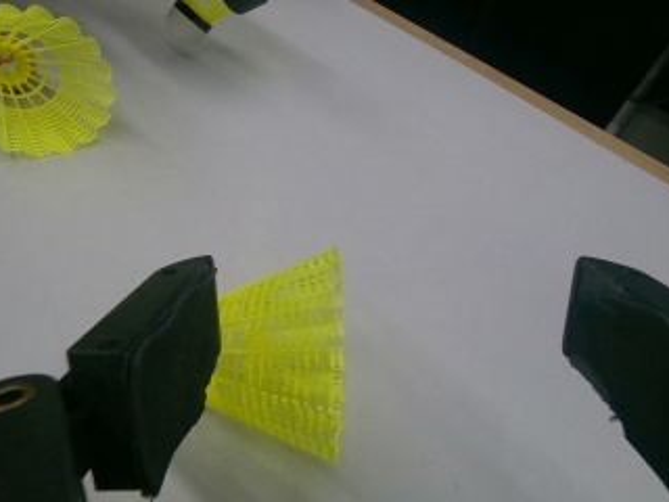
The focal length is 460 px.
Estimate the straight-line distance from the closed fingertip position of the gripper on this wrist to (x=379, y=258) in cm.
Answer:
11.0

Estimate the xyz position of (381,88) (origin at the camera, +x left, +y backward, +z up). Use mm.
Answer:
(-38, -360, 129)

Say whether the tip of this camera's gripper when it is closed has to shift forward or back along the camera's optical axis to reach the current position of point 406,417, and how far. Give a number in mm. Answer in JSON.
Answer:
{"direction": "forward", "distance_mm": 54}

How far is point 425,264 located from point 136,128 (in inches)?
6.78

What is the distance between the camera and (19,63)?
0.773ft

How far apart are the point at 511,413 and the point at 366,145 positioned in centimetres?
18.4

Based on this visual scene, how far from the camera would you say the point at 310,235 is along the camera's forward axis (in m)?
0.222

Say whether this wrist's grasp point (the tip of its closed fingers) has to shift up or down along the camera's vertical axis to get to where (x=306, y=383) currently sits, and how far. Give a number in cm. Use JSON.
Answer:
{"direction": "down", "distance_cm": 2.7}

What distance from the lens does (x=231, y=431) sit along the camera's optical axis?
149 mm

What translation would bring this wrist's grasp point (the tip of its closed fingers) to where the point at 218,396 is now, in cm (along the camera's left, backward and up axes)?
(4.4, -0.9, -3.2)

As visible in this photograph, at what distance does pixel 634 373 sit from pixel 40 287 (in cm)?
18.6

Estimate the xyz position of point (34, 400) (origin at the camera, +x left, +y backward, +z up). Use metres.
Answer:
(0.038, -0.059, -0.019)

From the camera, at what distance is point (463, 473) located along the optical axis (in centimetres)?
15.5

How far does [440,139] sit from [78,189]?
22.9 cm

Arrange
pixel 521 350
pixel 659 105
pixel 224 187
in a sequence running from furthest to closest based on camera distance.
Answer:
pixel 659 105 > pixel 224 187 > pixel 521 350

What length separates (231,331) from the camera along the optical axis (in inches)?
4.67

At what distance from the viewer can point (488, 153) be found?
0.325m

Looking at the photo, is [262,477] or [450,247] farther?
[450,247]

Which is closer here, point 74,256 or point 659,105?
point 74,256

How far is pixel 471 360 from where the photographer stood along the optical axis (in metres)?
0.190

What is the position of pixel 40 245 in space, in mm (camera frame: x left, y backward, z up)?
(116, -184, 2)

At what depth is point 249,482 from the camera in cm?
13.9

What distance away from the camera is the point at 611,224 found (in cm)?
29.4

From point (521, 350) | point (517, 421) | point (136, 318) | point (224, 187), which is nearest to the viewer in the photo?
point (136, 318)

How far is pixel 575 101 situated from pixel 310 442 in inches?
69.09

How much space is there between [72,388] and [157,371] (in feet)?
0.036

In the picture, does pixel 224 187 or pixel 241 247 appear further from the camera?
pixel 224 187
